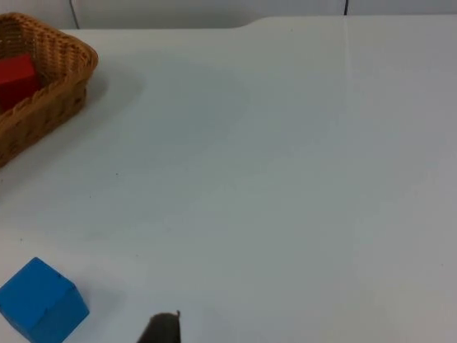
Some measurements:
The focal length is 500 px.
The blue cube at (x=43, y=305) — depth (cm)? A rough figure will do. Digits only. 39
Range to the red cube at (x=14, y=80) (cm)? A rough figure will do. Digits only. 57
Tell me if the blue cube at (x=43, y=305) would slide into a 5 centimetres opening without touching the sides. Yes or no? No
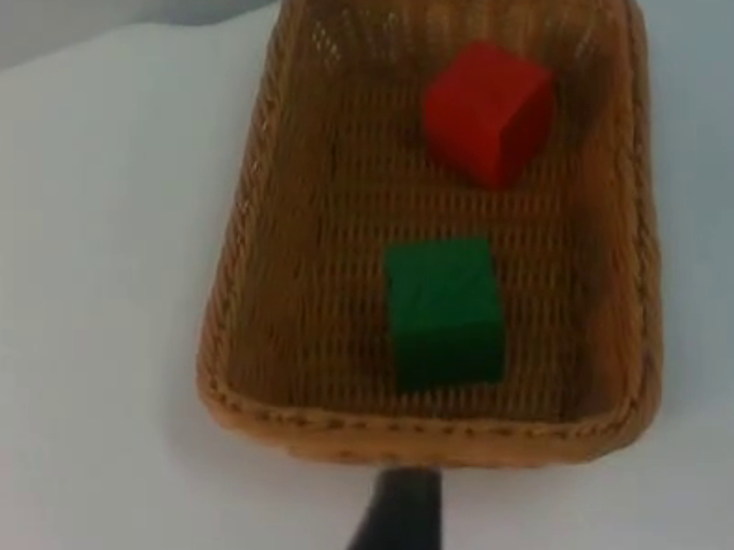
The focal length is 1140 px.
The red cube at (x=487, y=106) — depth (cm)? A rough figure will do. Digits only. 57
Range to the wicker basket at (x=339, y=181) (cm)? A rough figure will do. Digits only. 61
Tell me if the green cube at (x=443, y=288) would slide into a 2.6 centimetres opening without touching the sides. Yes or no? No
